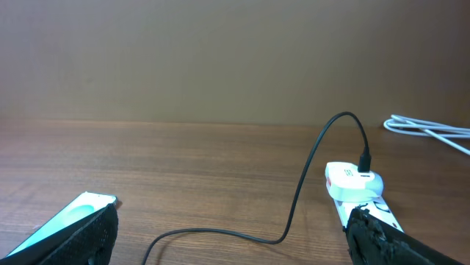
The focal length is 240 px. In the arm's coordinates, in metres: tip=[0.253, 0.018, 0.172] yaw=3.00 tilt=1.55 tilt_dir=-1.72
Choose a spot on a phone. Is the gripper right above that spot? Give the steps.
Phone: pixel (90, 202)
Going straight down, the gripper lands: below the picture
Error right in the picture ≈ -0.223 m
Error up in the picture ≈ 0.213 m
Picture right, in the arm's axes = (cos(yaw), sin(yaw)) = (cos(3.00), sin(3.00)) = (-0.990, 0.141)
Picture up, in the arm's axes = (-sin(yaw), cos(yaw)) = (-0.141, -0.990)
Move = error right × picture right + error up × picture up = -0.223 × (-0.990, 0.141) + 0.213 × (-0.141, -0.990) = (0.191, -0.242) m
Goal = tip + move = (0.253, 0.018) + (0.191, -0.242) = (0.444, -0.224) m
Length of the move = √(0.191² + (-0.242)²) = 0.308 m
Lined up (within 0.02 m)? 0.308 ≥ 0.02, so no
